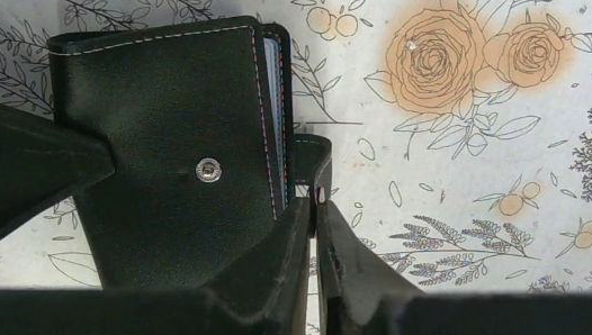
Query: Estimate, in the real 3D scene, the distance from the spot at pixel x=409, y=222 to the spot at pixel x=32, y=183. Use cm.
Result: Around 14.5 centimetres
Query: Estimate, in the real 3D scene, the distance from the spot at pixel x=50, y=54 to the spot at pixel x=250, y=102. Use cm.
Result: Around 6.4 centimetres
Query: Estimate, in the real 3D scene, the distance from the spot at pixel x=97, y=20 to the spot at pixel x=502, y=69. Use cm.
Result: Around 15.3 centimetres
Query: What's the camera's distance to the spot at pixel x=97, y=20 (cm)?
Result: Around 16.5 centimetres
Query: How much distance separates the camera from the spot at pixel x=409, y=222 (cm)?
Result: Around 21.2 centimetres
